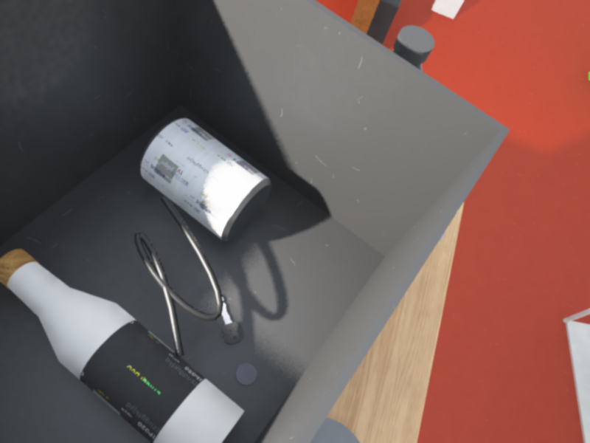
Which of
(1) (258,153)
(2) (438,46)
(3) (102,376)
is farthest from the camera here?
(2) (438,46)

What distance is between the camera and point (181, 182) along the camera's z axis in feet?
1.402

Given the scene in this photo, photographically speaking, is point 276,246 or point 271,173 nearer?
point 276,246

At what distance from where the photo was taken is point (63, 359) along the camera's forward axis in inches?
14.07

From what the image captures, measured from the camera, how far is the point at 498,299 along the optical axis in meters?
1.575

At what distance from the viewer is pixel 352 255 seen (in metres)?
0.494

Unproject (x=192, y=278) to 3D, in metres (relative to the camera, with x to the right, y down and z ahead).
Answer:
(-0.099, 0.055, 0.450)

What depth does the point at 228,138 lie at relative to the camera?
0.529 m

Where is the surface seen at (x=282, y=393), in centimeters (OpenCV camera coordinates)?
(-1.2, 15.4, 41.7)

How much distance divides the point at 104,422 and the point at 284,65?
0.330 metres

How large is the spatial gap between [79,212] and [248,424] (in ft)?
0.845

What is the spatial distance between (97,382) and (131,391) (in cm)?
2.8

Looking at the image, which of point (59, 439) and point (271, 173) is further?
point (271, 173)

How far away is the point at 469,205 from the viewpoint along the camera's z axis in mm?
1733

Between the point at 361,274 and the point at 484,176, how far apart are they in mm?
1501

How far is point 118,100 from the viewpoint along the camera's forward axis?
44.0cm

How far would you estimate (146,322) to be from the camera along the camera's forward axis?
1.390ft
